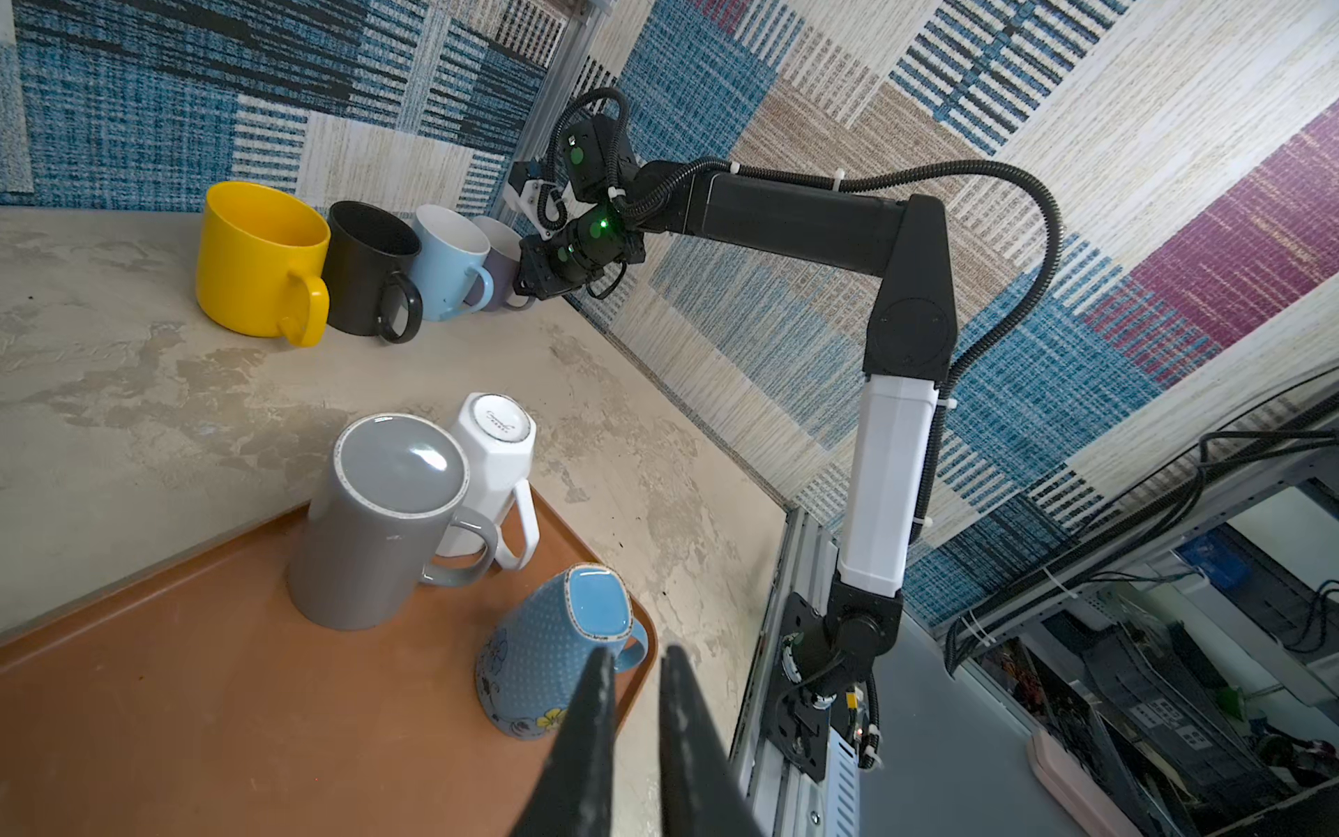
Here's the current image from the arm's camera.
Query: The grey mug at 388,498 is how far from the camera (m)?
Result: ~0.257 m
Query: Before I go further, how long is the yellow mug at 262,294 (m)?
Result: ~0.120 m
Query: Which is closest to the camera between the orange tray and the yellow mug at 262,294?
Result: the orange tray
